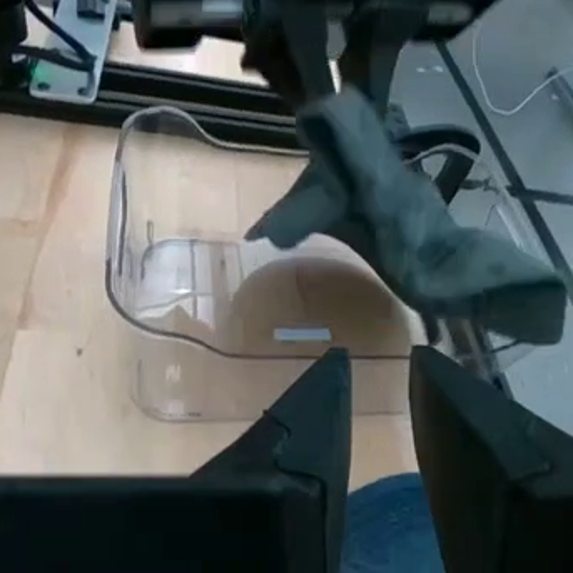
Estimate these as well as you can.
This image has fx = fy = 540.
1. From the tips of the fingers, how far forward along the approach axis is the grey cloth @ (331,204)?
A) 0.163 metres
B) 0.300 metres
A)
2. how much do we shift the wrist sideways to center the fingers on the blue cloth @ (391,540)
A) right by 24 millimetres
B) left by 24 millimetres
A)
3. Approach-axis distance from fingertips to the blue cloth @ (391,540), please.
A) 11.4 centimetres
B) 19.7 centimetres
A)
